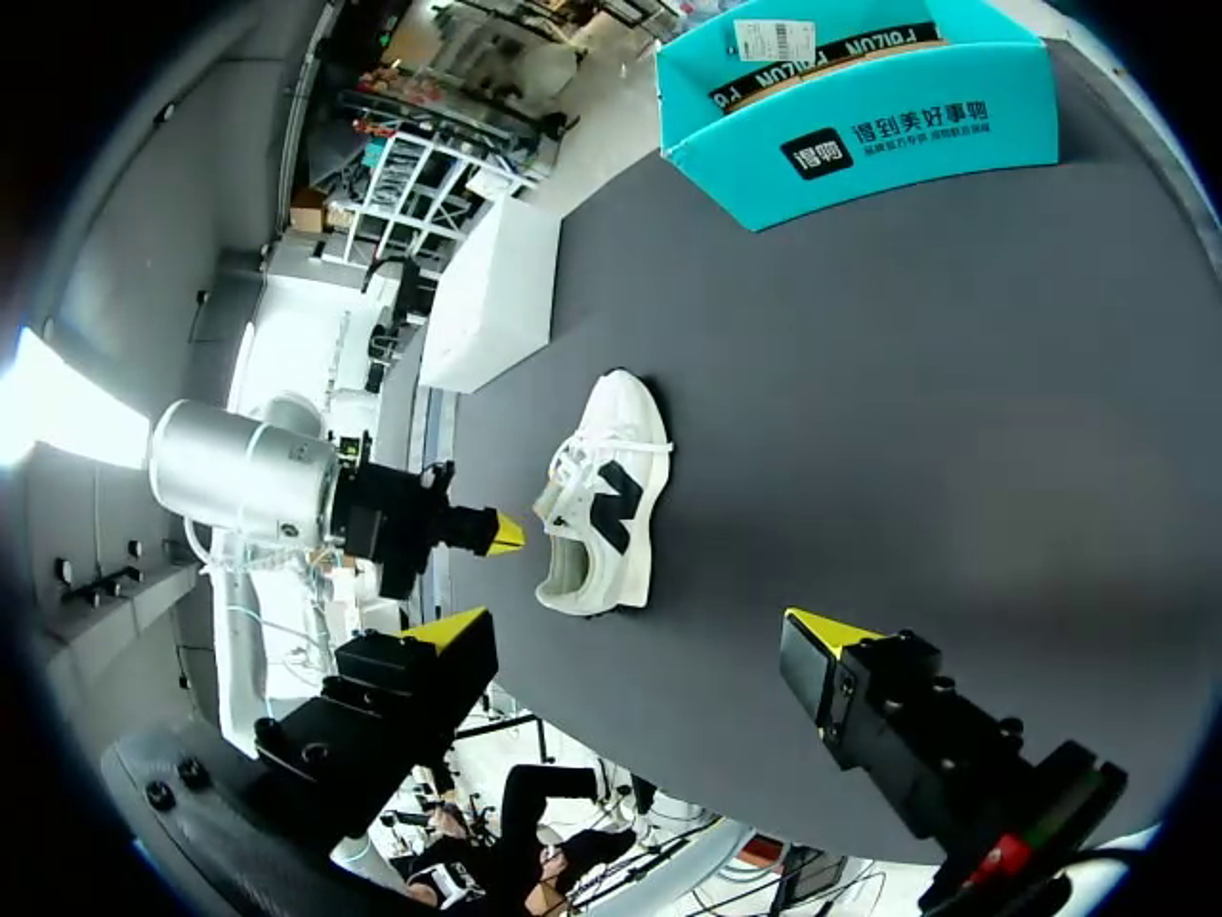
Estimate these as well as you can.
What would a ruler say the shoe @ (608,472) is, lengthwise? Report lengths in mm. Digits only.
283
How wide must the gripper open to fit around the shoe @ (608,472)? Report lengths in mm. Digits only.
123
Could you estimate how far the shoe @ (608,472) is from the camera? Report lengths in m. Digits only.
0.436
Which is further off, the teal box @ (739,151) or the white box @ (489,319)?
white box
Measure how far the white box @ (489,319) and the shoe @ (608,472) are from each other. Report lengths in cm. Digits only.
36.0
